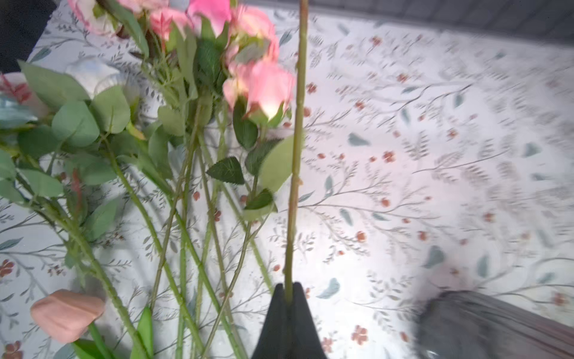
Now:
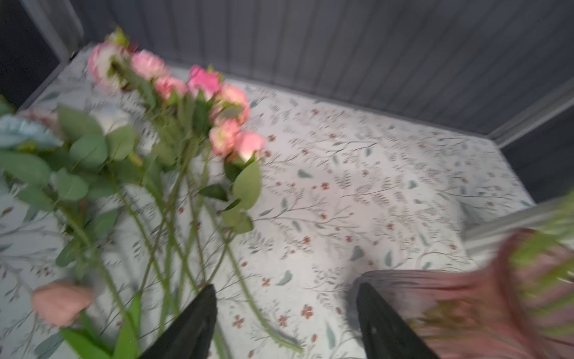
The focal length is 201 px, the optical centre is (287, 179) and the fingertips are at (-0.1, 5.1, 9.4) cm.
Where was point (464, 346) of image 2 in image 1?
out of view
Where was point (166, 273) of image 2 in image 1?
[182, 277]
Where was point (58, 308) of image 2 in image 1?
[59, 326]
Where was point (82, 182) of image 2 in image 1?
[56, 174]
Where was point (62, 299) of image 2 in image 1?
[62, 316]
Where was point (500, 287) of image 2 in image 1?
out of view
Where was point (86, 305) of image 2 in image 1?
[94, 318]
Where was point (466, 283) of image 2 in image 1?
out of view
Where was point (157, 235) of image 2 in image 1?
[167, 231]
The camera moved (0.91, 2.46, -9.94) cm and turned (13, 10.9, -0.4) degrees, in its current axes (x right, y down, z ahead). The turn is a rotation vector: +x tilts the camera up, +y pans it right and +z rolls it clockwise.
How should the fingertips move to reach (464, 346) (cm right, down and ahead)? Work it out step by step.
Match in image 1: out of view, so can't triangulate
Depth by eye: about 15.9 cm
Right of the camera: about 14.1 cm
Down from the camera: about 12.4 cm
From the fingertips = (right, down, depth) - fingertips = (14.1, 12.4, 15.9) - (-0.1, 5.1, 9.4) = (14.2, 7.3, 6.5) cm
Would the fingertips close on that exact spot? no
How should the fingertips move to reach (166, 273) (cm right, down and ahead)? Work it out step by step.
Match in image 1: (182, 277)
Lens distortion: small
Without the rotation = (182, 277) rotated by (-13, -10.9, 0.4) degrees = (101, 362)
Disparity in y = 362 - 273 = 89 px
Pixels from centre = 362 - 179 = 183 px
Depth = (focal length * move down - pixels from centre * move ahead) / disparity = (201 * 2.46 - 183 * (-9.94)) / 89 = (494.46 - (-1819.02)) / 89 = 2313.48 / 89 = 26.0 cm
Right of the camera: about -15.6 cm
Down from the camera: about 11.4 cm
From the fingertips = (right, down, depth) - fingertips = (-15.6, 11.4, 26.0) - (-0.1, 5.1, 9.4) = (-15.5, 6.3, 16.6) cm
Would the fingertips close on that exact spot? no
